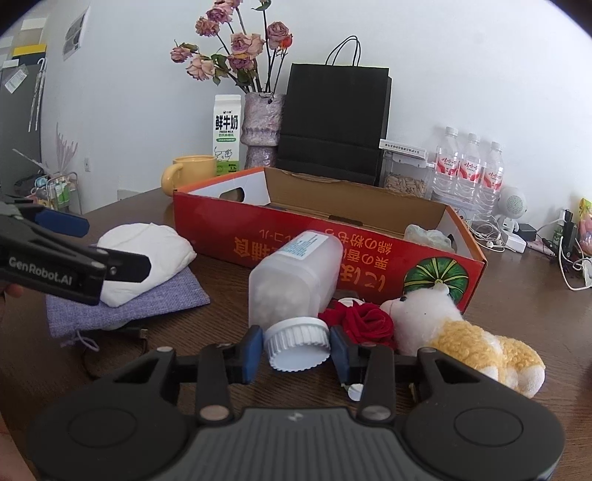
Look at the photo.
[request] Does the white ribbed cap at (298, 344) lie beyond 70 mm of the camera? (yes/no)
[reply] Yes.
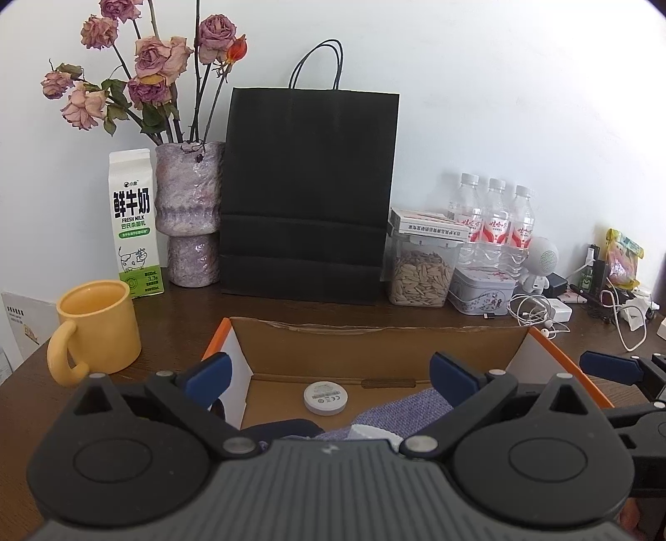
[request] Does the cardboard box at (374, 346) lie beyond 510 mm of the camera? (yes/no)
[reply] No.
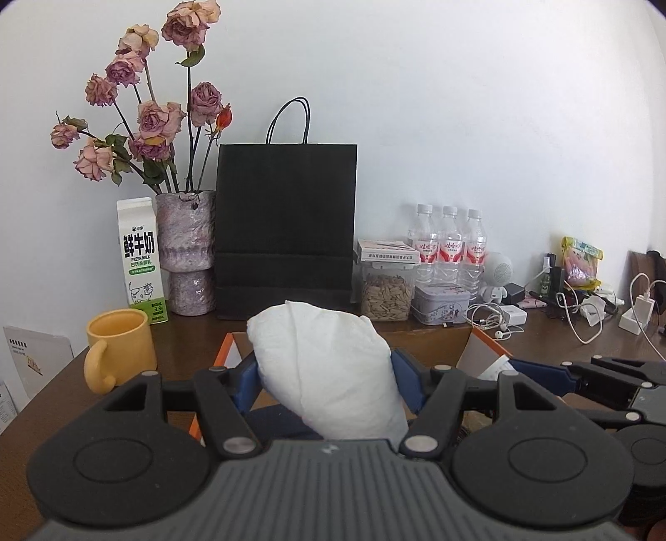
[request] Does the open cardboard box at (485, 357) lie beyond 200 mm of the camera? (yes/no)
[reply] Yes.
